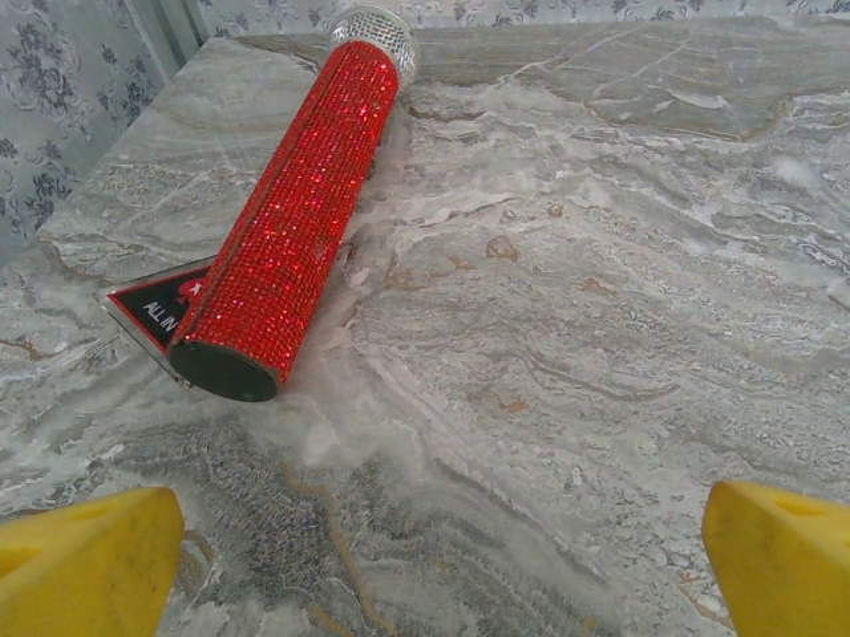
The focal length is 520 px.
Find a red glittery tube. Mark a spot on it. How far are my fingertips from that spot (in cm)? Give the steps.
Where the fingertips would meet: pixel (438, 515), depth ≈ 9.3 cm
Red glittery tube: pixel (234, 345), depth ≈ 15.9 cm
Ahead = object depth - fingertip depth = 15.9 - 9.3 = 6.6 cm
Right of the fingertips ≈ -6.2 cm
Down from the fingertips ≈ -2.7 cm
Total distance = √(ahead² + right² + down²) = √(6.6² + (-6.2)² + (-2.7)²) = 9.4 cm
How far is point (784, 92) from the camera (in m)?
0.276
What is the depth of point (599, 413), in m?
0.170
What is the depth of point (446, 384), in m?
0.183
